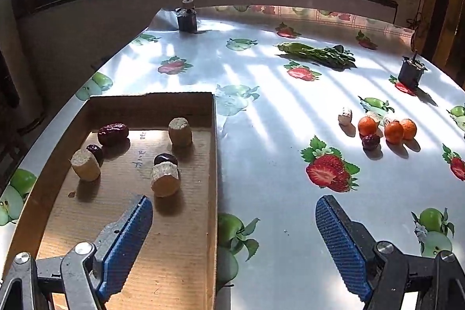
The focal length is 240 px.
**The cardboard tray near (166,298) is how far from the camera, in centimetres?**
The camera is 16.3 centimetres from the cardboard tray near (166,298).

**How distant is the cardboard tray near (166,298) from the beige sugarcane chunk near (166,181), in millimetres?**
That's roughly 115 millimetres.

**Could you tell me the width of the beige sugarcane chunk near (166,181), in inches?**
I'd put it at 1.1 inches.

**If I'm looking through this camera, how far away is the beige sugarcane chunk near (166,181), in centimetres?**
About 23.3 centimetres from the camera.

